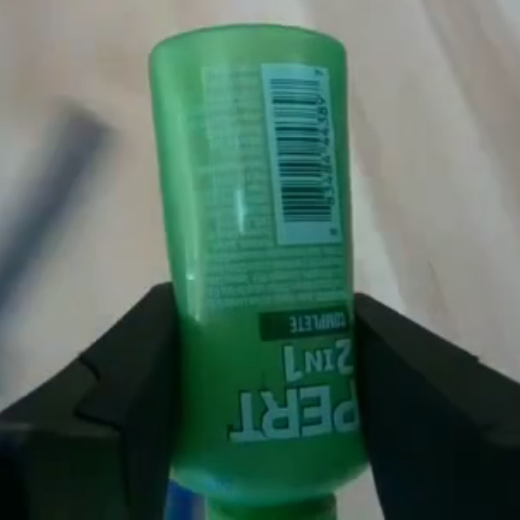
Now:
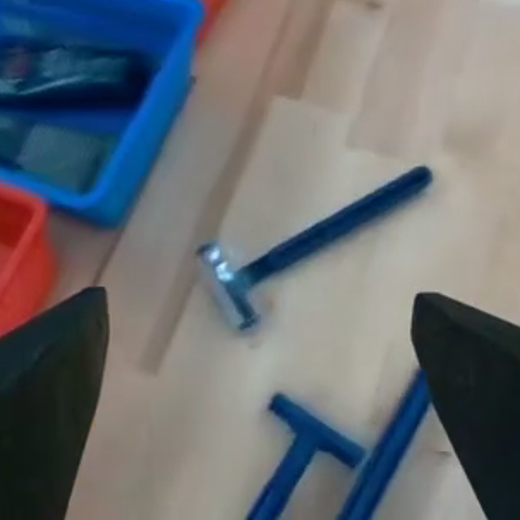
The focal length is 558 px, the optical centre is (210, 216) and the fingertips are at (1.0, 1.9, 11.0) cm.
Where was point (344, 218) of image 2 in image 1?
[56, 200]
